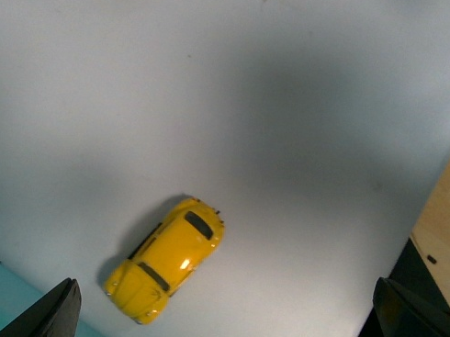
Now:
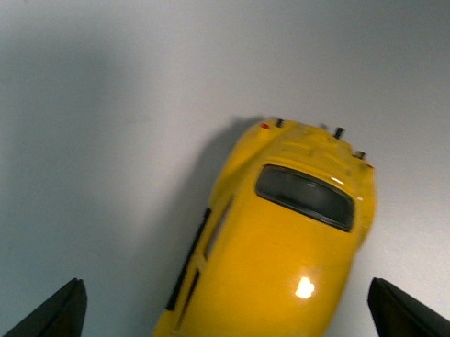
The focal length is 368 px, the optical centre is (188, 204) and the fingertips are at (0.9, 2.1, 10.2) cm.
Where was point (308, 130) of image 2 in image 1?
[207, 206]
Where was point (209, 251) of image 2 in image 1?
[161, 232]
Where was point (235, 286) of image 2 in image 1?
[167, 245]
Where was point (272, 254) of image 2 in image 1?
[183, 239]
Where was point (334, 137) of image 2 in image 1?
[216, 213]
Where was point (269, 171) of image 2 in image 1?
[190, 213]
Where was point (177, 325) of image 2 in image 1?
[139, 256]
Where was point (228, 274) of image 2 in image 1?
[167, 241]
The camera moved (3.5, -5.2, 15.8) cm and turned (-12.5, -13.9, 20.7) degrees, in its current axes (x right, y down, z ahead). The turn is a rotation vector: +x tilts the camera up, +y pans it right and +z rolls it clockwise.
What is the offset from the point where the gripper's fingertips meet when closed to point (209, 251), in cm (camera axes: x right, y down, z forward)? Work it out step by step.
In image 1: (161, 232)
Lens distortion: small
With the camera's turn undone = (161, 232) rotated by (12.5, 13.9, -20.7) degrees = (247, 144)
Disparity in y = 144 − 251 = -107 px
Pixels from centre = 144 − 204 = -60 px
Depth = (focal length × move down − pixels from centre × move ahead) / disparity = (368 × (-5.2) − (-60) × 15.8) / (-107) = (-1913.6 − (-948)) / (-107) = -965.6 / (-107) = 9.0 cm
Right of the camera = (x − centre x) × depth / focal length = (209 − 188) × 9.0 / 368 = 0.5 cm
Down from the camera = (y − centre y) × depth / focal length = (251 − 204) × 9.0 / 368 = 1.1 cm
From the fingertips = (right, down, depth) − fingertips = (0.5, 1.1, 9.0) − (0.9, 2.1, 10.2) = (-0.4, -1.0, -1.2) cm
Would closing now pinch that exact spot? maybe
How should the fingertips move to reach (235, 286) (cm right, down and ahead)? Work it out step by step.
In image 1: (167, 245)
Lens distortion: small
With the camera's turn undone = (167, 245) rotated by (12.5, 13.9, -20.7) degrees = (257, 154)
Disparity in y = 154 − 286 = -132 px
Pixels from centre = 154 − 204 = -50 px
Depth = (focal length × move down − pixels from centre × move ahead) / disparity = (368 × (-5.2) − (-50) × 15.8) / (-132) = (-1913.6 − (-790)) / (-132) = -1123.6 / (-132) = 8.5 cm
Right of the camera = (x − centre x) × depth / focal length = (235 − 188) × 8.5 / 368 = 1.1 cm
Down from the camera = (y − centre y) × depth / focal length = (286 − 204) × 8.5 / 368 = 1.9 cm
From the fingertips = (right, down, depth) − fingertips = (1.1, 1.9, 8.5) − (0.9, 2.1, 10.2) = (0.2, -0.2, -1.7) cm
Would closing now pinch that exact spot? maybe
